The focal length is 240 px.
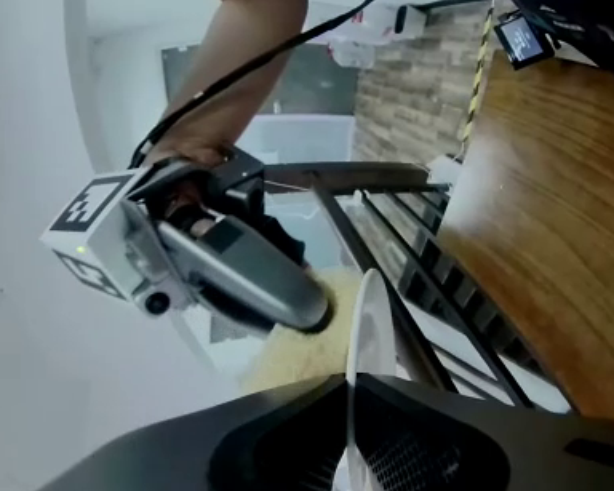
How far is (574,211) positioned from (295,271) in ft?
1.884

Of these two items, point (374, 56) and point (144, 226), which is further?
point (374, 56)

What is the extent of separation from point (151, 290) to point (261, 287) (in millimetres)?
100

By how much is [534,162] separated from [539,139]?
5.2 cm

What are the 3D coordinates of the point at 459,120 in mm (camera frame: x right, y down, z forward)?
(971, -842, 1295)

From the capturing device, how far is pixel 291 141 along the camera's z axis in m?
2.863

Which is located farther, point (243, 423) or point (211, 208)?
point (211, 208)

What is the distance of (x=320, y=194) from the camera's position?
4.003 feet

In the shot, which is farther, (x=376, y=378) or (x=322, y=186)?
(x=322, y=186)

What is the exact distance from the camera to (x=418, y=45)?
4.782 ft

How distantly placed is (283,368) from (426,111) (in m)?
2.032

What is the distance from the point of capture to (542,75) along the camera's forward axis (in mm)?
302

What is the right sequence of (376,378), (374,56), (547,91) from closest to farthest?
1. (376,378)
2. (547,91)
3. (374,56)

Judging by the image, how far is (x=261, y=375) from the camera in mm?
114

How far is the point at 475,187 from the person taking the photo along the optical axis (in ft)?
1.893

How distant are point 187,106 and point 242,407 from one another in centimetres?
22.4

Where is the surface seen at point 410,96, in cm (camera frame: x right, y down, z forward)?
(80.7, -124.7, 170.3)

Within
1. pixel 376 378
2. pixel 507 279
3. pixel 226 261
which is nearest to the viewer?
pixel 376 378

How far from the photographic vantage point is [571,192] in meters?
0.309

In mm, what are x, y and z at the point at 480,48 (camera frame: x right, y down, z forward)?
(975, -1210, 984)

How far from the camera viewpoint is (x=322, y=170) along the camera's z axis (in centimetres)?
144.2

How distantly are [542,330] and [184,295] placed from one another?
0.715 metres

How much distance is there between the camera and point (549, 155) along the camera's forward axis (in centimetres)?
34.3
